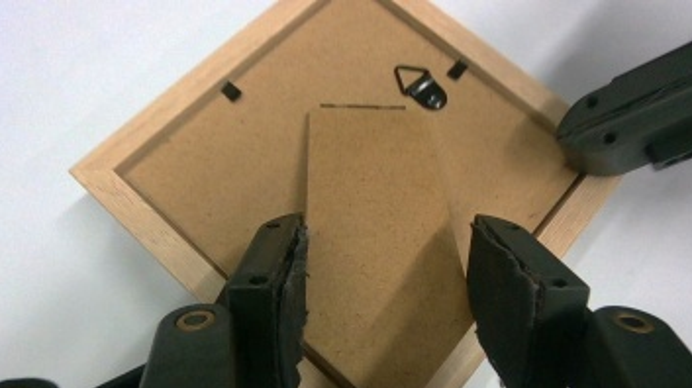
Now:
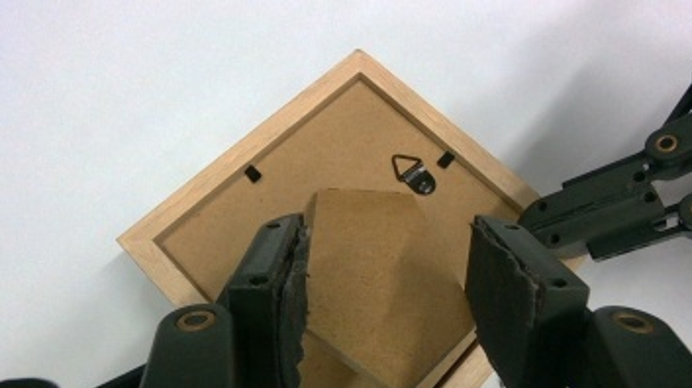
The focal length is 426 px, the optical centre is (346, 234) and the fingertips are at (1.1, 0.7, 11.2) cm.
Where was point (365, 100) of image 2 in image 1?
[360, 6]
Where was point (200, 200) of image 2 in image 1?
[169, 123]
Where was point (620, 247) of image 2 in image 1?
[690, 147]
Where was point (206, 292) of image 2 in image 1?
[181, 229]
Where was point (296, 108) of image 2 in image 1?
[280, 14]
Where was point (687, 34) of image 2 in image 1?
out of view
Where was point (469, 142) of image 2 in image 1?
[485, 48]
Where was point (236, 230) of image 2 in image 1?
[214, 157]
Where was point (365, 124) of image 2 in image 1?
[361, 32]
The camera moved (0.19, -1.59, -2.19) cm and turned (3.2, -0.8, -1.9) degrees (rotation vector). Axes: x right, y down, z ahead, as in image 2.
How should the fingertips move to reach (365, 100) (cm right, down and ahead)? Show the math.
In image 1: (360, 6)
Lens distortion: small
Without the rotation = (360, 6) rotated by (-3.2, 0.8, 1.9) degrees = (372, 36)
Shift in y = 36 - 100 = -64 px
Pixels from centre = 36 - 234 = -198 px
Depth = (focal length × move down - pixels from centre × move ahead) / shift = (426 × (-1.59) - (-198) × (-2.19)) / (-64) = (-677.34 - 433.62) / (-64) = -1110.96 / (-64) = 17.4 cm
Right of the camera = (x - centre x) × depth / focal length = (365 - 346) × 17.4 / 426 = 0.8 cm
Down from the camera = (y - centre y) × depth / focal length = (100 - 234) × 17.4 / 426 = -5.5 cm
From the fingertips = (right, down, depth) - fingertips = (0.8, -5.5, 17.4) - (1.1, 0.7, 11.2) = (-0.3, -6.2, 6.2) cm
Between the fingers? no
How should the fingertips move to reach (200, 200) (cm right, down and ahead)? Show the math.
In image 1: (169, 123)
Lens distortion: small
Without the rotation = (169, 123) rotated by (-3.2, 0.8, 1.9) degrees = (182, 143)
Shift in y = 143 - 200 = -57 px
Pixels from centre = 143 - 234 = -91 px
Depth = (focal length × move down - pixels from centre × move ahead) / shift = (426 × (-1.59) - (-91) × (-2.19)) / (-57) = (-677.34 - 199.29) / (-57) = -876.63 / (-57) = 15.4 cm
Right of the camera = (x - centre x) × depth / focal length = (200 - 346) × 15.4 / 426 = -5.3 cm
Down from the camera = (y - centre y) × depth / focal length = (200 - 234) × 15.4 / 426 = -1.2 cm
From the fingertips = (right, down, depth) - fingertips = (-5.3, -1.2, 15.4) - (1.1, 0.7, 11.2) = (-6.4, -1.9, 4.2) cm
Between the fingers? no
